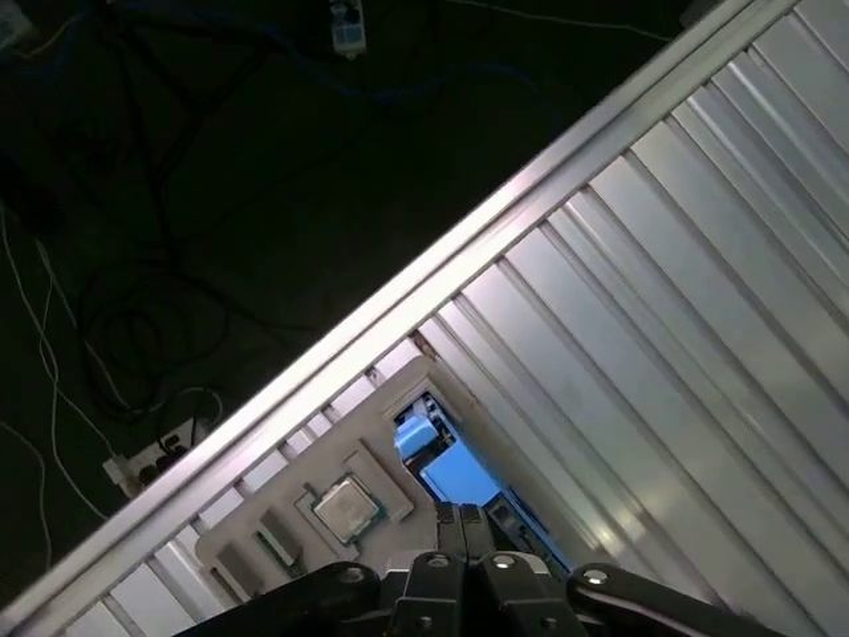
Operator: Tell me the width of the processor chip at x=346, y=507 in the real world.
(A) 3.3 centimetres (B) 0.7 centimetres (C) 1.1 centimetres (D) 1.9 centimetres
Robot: (A)
